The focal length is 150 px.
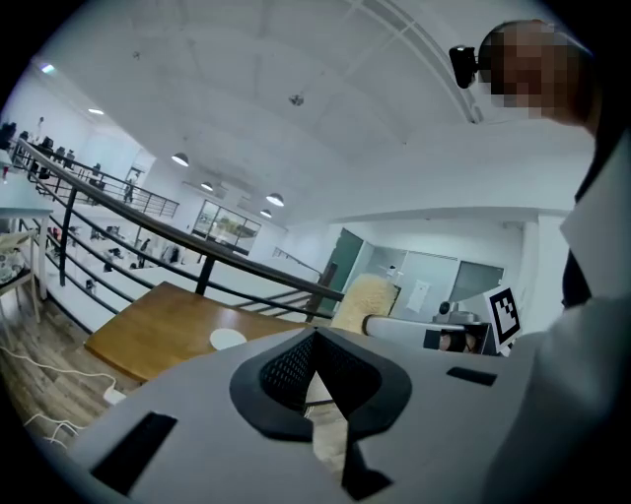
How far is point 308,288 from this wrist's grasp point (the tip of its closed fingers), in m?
1.02

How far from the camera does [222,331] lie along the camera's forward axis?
581mm

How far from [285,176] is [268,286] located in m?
4.07

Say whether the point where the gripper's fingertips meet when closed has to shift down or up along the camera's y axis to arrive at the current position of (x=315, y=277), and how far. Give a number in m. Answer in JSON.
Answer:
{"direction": "down", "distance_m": 0.429}

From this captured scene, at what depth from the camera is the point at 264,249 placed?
24.247 ft

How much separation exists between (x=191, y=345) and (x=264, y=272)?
59.9 cm

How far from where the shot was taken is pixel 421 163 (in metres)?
1.63

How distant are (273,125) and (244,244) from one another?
19.000ft

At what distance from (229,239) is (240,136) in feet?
16.35

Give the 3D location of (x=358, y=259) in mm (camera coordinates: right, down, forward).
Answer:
(1395, 205, 4601)

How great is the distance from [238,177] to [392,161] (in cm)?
623.8

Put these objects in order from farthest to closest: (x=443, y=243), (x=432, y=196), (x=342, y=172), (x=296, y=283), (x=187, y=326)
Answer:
(x=342, y=172) → (x=443, y=243) → (x=432, y=196) → (x=296, y=283) → (x=187, y=326)

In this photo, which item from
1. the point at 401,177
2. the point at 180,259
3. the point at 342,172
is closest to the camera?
the point at 401,177

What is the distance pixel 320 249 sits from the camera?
13.391 feet

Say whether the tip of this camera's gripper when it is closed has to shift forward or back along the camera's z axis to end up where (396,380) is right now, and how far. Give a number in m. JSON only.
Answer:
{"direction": "back", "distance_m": 0.067}

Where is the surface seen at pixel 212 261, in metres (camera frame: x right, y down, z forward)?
(-0.651, 0.054, 0.851)

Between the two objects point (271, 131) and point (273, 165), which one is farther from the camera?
point (273, 165)

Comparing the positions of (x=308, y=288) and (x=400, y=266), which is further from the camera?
(x=400, y=266)

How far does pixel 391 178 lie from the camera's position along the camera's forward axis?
2.08m

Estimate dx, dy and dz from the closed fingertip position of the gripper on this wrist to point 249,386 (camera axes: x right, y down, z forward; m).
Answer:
(-0.034, 0.000, -0.065)

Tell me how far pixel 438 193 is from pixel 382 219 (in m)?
1.00

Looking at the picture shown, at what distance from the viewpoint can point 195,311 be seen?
0.60 metres

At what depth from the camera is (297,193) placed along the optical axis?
570.6 cm

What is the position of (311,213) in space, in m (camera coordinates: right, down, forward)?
(-0.098, -1.269, 4.651)

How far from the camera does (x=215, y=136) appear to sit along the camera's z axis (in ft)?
11.45

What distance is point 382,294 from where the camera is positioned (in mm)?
152
